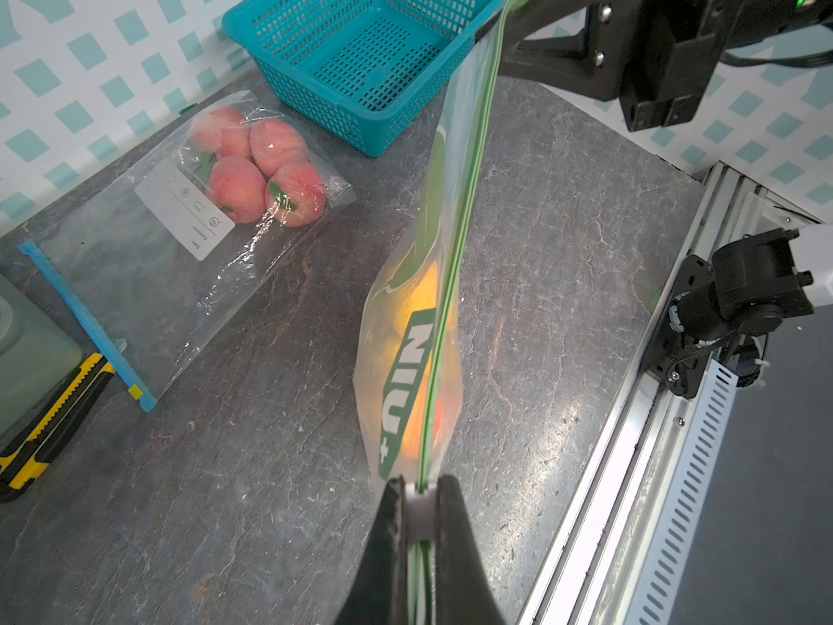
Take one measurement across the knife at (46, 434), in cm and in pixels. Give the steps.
Actual size: about 4.0 cm
Edges: (32, 423), (63, 449)
Size in the image = sqrt((63 - 32)^2 + (449 - 423)^2) = 40 px
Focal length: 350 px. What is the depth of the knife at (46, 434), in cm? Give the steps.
Depth = focal length * actual size / size in the image = 350 * 4.0 / 40 = 35.0 cm
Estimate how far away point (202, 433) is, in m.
0.366
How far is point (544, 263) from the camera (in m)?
0.490
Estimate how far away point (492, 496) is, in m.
0.374
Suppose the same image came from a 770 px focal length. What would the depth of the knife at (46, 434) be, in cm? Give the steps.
Depth = focal length * actual size / size in the image = 770 * 4.0 / 40 = 77.0 cm
